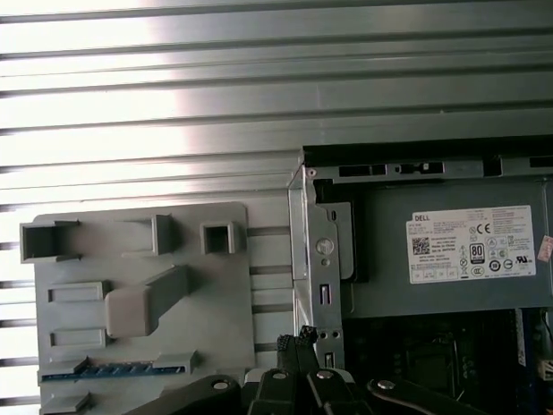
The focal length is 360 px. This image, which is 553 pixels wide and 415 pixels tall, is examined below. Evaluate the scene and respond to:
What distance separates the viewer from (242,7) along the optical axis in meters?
0.377

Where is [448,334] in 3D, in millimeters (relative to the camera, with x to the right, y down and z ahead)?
(171, 126, 348)

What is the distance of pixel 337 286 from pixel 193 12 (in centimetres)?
33.2

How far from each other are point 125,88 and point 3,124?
0.445 feet

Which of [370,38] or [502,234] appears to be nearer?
[502,234]

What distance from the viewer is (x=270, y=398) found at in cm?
9.2

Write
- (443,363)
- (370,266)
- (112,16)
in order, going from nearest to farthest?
1. (370,266)
2. (443,363)
3. (112,16)

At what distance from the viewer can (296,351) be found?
14.7cm

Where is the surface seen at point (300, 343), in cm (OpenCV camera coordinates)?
(1.1, 6.0, 15.7)

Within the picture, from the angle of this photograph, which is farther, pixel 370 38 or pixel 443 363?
pixel 370 38

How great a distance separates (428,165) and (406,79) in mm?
213

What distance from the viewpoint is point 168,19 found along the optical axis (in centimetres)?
37.5

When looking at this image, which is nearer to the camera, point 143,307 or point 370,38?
point 143,307

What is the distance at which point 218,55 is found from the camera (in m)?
0.374

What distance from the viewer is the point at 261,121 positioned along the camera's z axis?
1.221 feet

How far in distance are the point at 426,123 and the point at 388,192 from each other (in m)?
0.203

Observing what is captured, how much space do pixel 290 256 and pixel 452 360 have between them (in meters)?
0.189

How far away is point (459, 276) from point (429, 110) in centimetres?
22.5

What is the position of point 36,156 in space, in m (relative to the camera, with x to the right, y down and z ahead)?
(-0.253, -0.054, 0.367)

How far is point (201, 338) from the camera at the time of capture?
1.164 ft

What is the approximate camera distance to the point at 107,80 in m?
0.371

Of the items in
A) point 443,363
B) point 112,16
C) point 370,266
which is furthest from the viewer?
point 112,16

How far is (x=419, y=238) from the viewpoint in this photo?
212 millimetres
